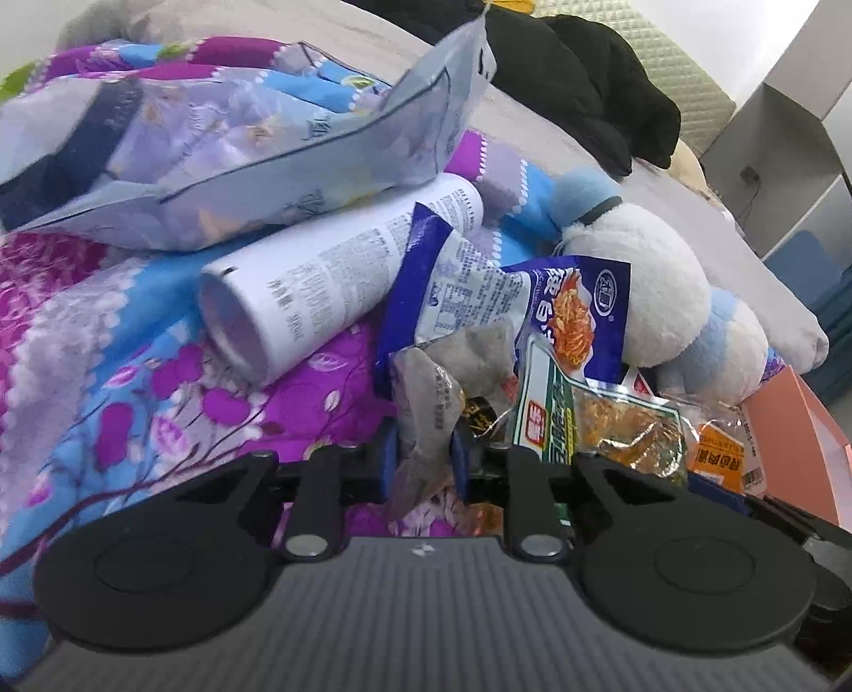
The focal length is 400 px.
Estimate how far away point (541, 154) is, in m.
0.38
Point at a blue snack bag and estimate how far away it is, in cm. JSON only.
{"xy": [448, 287], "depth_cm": 20.9}
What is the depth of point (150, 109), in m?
0.15
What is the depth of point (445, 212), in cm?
23.6
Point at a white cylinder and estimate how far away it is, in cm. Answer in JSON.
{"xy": [279, 296], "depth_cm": 14.7}
